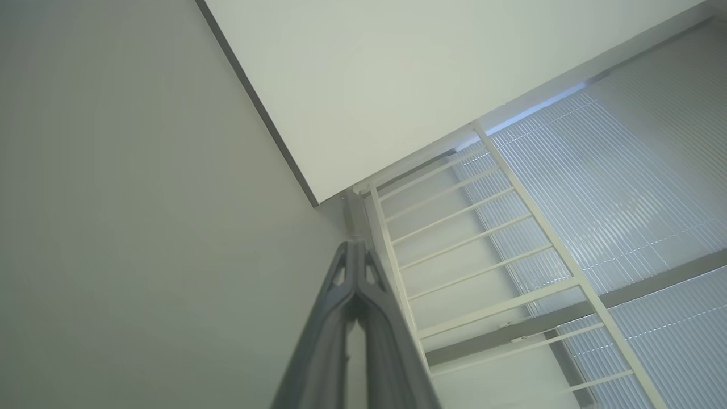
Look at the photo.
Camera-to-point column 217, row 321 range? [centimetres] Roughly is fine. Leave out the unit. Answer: 72
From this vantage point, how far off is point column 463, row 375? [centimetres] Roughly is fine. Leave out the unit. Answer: 113
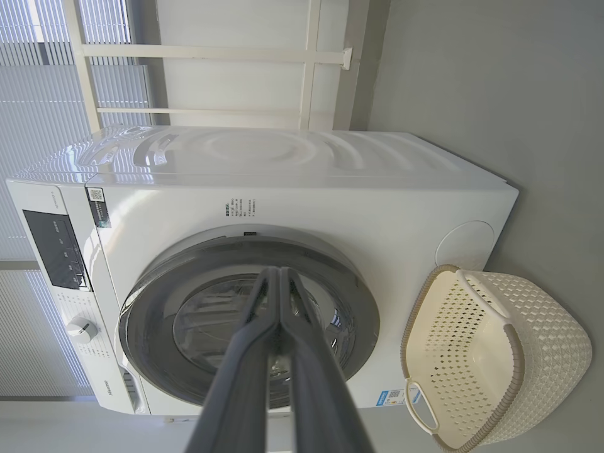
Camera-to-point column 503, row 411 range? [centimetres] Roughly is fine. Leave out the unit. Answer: 39
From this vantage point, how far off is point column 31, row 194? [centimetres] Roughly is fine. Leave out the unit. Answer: 40
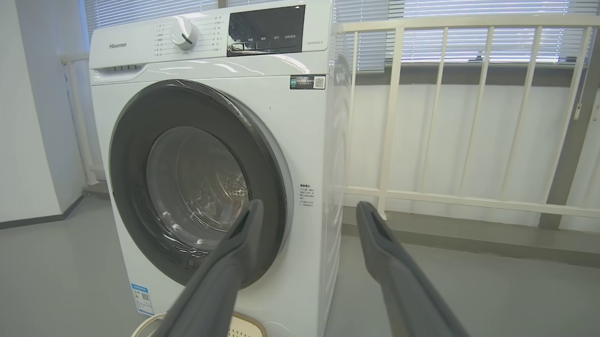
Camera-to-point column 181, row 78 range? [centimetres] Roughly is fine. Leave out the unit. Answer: 50
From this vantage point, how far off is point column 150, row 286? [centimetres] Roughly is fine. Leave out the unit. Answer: 66
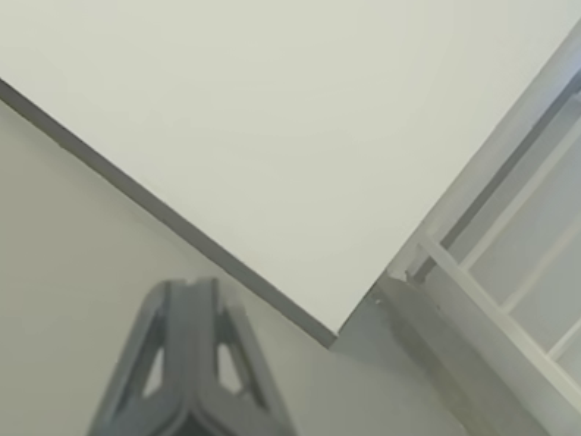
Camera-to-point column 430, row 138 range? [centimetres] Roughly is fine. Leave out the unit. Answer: 143
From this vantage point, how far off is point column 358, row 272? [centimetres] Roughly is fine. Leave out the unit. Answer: 153
